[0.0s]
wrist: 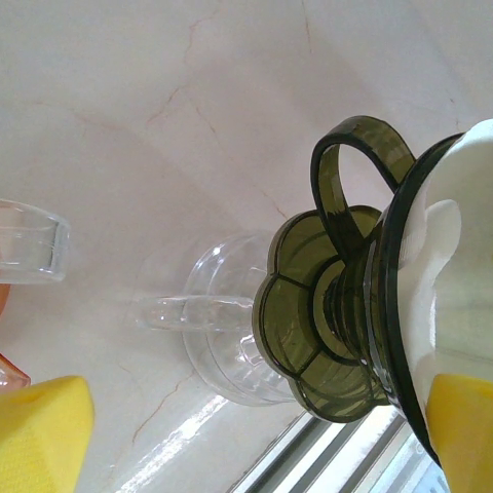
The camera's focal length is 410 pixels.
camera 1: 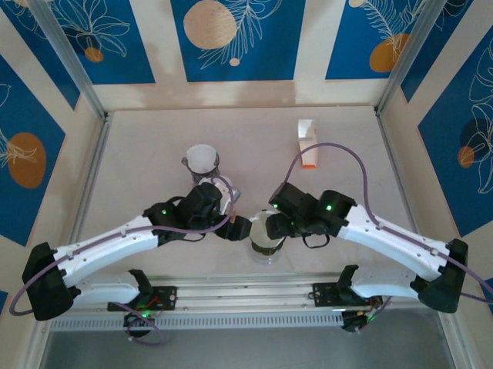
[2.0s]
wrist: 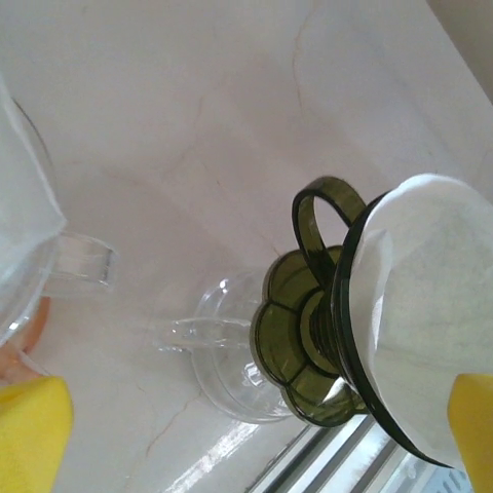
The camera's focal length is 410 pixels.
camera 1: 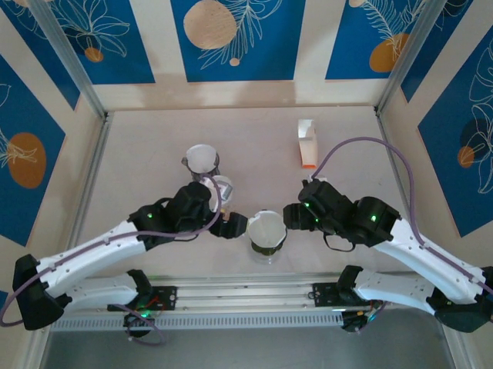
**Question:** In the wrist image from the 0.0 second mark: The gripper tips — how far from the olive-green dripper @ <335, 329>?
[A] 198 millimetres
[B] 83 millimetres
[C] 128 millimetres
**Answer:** B

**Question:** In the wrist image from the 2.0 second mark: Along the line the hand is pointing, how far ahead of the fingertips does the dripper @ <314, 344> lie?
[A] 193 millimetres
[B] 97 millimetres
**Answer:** B

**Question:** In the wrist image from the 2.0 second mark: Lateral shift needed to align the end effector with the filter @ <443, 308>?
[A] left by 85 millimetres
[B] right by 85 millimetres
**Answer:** B

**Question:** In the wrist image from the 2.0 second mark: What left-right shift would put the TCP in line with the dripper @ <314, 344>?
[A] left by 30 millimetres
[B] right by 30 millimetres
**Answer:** B

